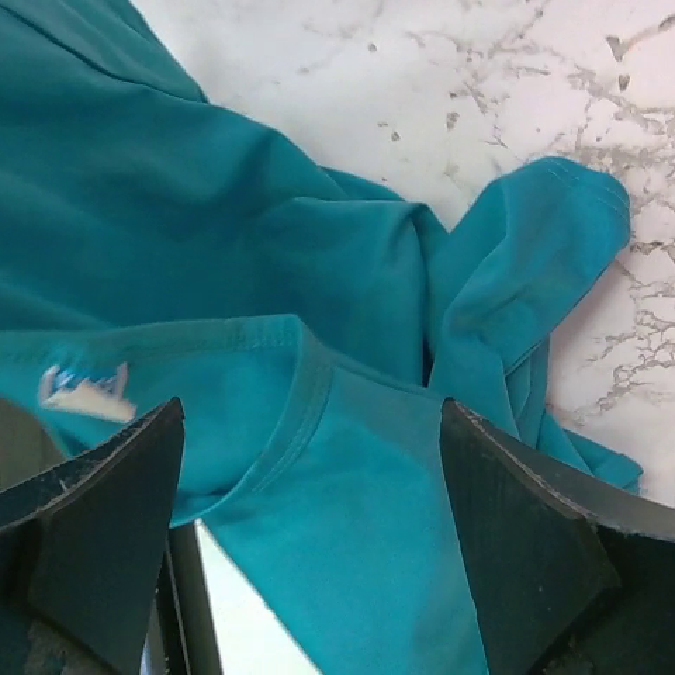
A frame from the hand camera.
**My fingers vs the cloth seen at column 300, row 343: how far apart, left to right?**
left 0.004 meters

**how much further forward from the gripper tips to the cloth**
0.042 meters

